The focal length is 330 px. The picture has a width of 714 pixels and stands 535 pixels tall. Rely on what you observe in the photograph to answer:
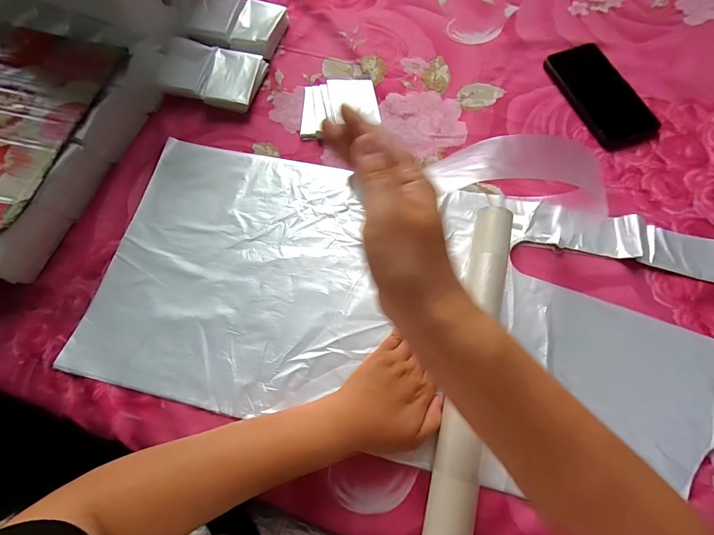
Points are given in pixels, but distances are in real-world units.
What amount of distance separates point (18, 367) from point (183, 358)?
0.19 metres

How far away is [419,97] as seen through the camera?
18.25 inches

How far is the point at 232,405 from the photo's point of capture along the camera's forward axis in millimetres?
337

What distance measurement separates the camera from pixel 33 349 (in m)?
0.36

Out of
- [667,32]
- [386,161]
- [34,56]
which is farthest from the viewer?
[667,32]

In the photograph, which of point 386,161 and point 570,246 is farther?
point 570,246

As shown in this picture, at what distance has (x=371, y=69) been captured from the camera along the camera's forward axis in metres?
0.48

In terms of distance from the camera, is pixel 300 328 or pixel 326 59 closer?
pixel 300 328

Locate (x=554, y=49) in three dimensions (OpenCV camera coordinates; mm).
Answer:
(280, -309, 472)

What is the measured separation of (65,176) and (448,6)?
1.913ft

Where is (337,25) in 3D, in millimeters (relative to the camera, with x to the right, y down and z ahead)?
(-29, -370, 510)

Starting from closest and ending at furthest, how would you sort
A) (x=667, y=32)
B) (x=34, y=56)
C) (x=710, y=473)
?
(x=710, y=473)
(x=34, y=56)
(x=667, y=32)

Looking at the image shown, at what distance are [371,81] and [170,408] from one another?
475mm

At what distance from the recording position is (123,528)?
0.23m

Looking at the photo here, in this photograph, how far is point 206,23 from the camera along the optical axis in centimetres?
50.0

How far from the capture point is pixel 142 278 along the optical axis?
38.3cm

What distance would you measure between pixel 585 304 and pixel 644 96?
0.31 meters

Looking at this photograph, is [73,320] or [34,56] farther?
[34,56]

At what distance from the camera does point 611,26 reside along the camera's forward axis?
0.48 m

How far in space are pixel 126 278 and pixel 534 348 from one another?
45.1 centimetres

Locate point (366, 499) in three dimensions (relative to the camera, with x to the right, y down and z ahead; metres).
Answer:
(0.009, 0.213, 0.306)

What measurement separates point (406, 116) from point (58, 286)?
1.550 feet

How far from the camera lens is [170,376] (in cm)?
34.4
